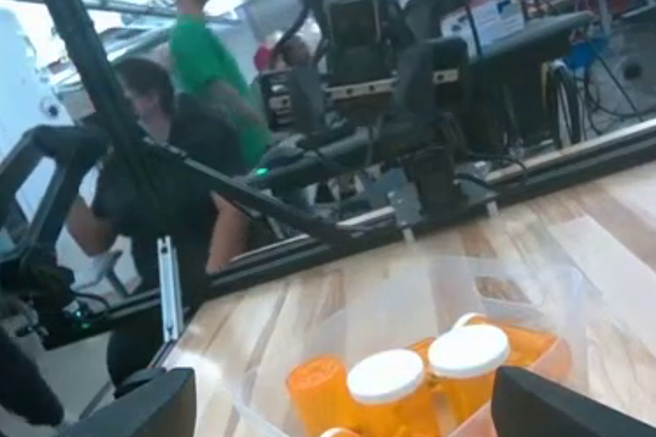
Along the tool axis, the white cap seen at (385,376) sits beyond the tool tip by 7.3 inches.
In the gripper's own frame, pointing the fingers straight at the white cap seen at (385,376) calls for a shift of 1.6 inches to the right and 3.9 inches down.
